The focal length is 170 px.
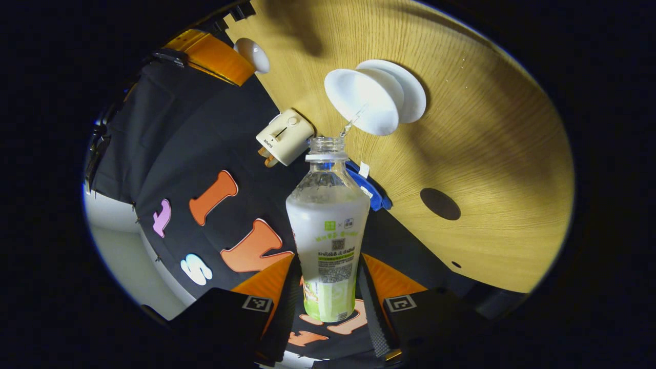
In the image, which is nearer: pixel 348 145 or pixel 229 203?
pixel 348 145

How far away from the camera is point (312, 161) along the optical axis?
10.2 cm

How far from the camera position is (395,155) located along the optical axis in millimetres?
270

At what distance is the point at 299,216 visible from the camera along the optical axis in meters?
0.09

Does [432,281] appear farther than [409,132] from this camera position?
Yes

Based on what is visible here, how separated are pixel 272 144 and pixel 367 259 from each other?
43.1 cm

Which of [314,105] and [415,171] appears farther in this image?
[314,105]

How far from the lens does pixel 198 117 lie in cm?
45.3

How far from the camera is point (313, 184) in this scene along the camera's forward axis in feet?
0.34

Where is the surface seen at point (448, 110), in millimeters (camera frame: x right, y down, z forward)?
(118, -86, 110)

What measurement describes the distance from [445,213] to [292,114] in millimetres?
496

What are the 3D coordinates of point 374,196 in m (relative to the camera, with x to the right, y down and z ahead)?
(0.141, 0.027, 0.482)

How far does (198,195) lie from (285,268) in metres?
0.67

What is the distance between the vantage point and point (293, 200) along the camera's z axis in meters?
0.10

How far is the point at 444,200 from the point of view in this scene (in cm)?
23.7

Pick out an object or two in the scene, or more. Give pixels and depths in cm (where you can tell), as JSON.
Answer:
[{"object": "dark round coaster", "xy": [439, 203], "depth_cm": 26.1}, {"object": "lid", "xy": [252, 51]}, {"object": "white teacup", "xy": [362, 99]}, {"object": "water bottle", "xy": [328, 225]}]

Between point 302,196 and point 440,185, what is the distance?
231mm

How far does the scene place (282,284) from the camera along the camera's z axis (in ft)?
0.29
